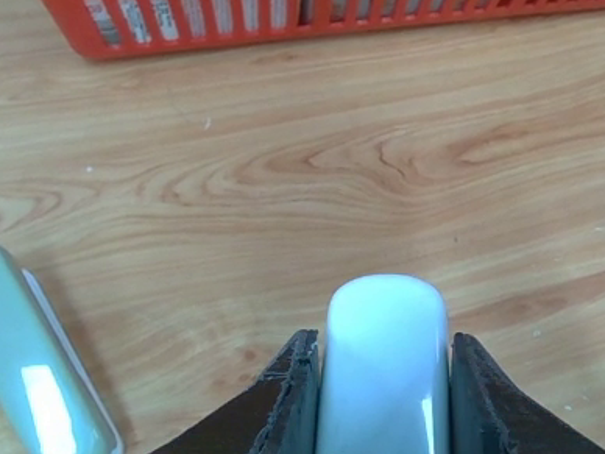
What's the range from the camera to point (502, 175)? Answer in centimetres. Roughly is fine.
Approx. 37 cm
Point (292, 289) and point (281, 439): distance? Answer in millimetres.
Approx. 250 mm
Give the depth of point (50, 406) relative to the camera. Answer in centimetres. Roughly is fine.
Approx. 27 cm
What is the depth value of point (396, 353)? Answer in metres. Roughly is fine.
Approx. 0.12 m
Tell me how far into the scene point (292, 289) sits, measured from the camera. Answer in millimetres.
Approx. 339 mm
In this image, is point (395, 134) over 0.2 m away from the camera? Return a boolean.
True
